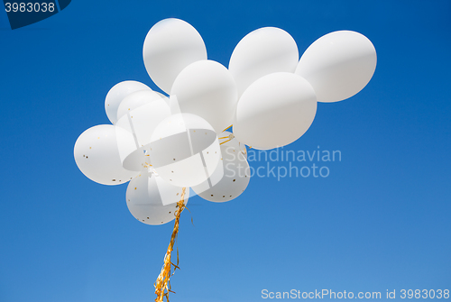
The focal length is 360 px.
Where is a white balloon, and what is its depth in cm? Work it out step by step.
Pixel: (338, 65)
Edge pixels: (308, 81), (373, 46)
Size in the image = sqrt((373 - 308)^2 + (81 - 46)^2) = 74 px
Physical size ≈ 26.9 cm
Distance = focal length * physical size / size in the image = 360 * 26.9 / 74 = 130.9 cm
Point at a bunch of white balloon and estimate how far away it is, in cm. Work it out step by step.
Pixel: (212, 108)
Edge pixels: (82, 170), (369, 41)
Size in the image = sqrt((369 - 82)^2 + (170 - 41)^2) = 315 px
Physical size ≈ 116.3 cm
Distance = focal length * physical size / size in the image = 360 * 116.3 / 315 = 132.9 cm
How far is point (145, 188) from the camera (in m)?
1.452
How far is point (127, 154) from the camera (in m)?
1.357
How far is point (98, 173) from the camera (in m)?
1.365
